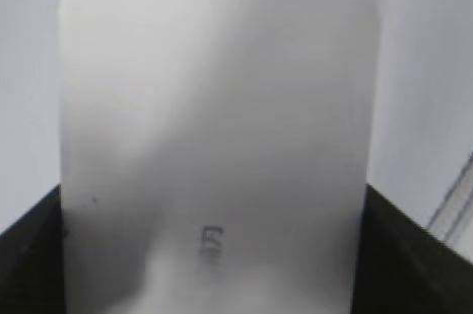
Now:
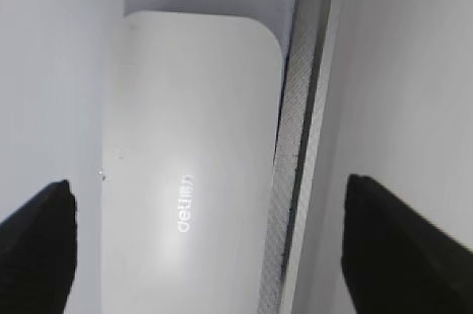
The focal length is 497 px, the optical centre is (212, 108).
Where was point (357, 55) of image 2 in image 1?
out of view
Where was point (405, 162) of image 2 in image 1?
out of view
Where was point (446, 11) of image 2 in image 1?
out of view
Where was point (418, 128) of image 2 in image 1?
out of view
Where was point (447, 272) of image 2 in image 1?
on the gripper
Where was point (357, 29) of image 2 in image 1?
out of view
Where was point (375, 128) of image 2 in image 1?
out of view
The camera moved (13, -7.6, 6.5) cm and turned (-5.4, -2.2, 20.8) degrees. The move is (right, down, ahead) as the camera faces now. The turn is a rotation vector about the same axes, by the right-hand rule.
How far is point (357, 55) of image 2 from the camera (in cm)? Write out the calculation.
Match in image 1: out of view, so can't triangulate
Depth ≈ 19.8 cm
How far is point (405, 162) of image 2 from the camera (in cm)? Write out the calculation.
Match in image 1: out of view, so can't triangulate
Depth ≈ 21.0 cm
